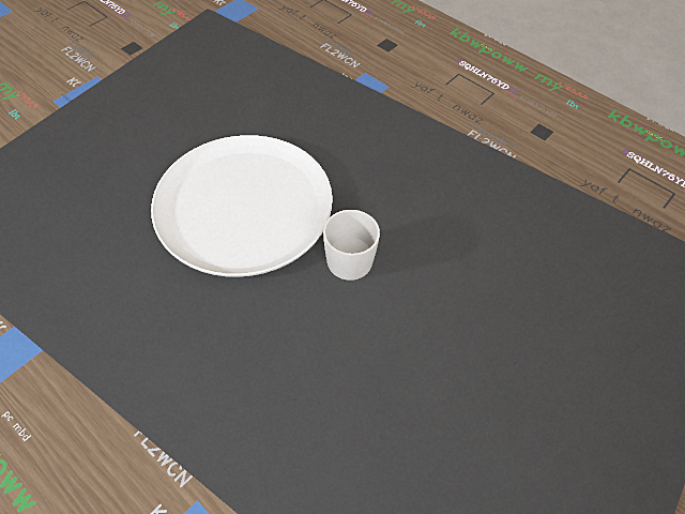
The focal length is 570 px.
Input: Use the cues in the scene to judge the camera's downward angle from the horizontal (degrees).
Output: about 56°
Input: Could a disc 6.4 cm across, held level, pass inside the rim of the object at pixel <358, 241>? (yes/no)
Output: no
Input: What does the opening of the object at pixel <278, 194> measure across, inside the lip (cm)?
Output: about 16.0 cm
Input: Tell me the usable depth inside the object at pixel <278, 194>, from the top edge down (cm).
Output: about 1.0 cm
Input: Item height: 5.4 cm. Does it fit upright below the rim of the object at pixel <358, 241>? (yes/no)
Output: no
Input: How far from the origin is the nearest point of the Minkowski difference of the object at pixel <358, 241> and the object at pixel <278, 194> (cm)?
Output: about 1.0 cm
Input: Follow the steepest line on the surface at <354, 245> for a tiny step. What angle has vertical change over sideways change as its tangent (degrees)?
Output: about 0°
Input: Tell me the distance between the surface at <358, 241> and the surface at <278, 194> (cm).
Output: about 9.3 cm
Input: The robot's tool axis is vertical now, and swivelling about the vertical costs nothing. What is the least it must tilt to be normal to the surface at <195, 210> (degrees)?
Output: about 0°
